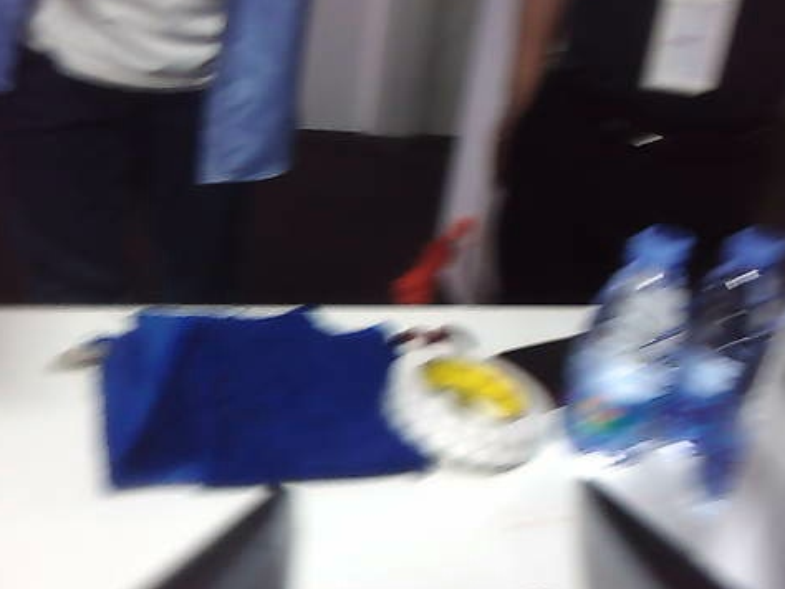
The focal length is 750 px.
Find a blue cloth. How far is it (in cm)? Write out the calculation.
Position in the image: (217, 401)
Opposite edges: (105, 400), (381, 396)
Size in pixels = √((381 − 105)² + (400 − 396)²) = 276 px
Real size ≈ 18.5 cm
Depth = focal length × real size ÷ size in pixels = 750 × 18.5 ÷ 276 = 50.3 cm
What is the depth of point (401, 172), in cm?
306.4
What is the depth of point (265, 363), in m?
0.547
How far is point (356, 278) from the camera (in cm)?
225.2
